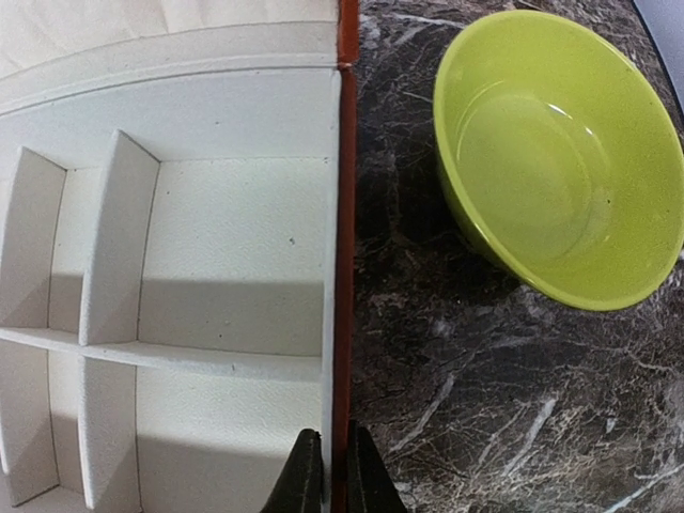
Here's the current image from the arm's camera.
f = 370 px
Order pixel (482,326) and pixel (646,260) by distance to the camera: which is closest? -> Pixel (646,260)
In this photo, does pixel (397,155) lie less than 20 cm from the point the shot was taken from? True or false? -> True
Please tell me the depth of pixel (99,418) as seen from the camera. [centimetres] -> About 10.6 cm
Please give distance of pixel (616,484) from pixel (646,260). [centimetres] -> About 13.2 cm
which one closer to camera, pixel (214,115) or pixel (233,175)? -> Pixel (214,115)
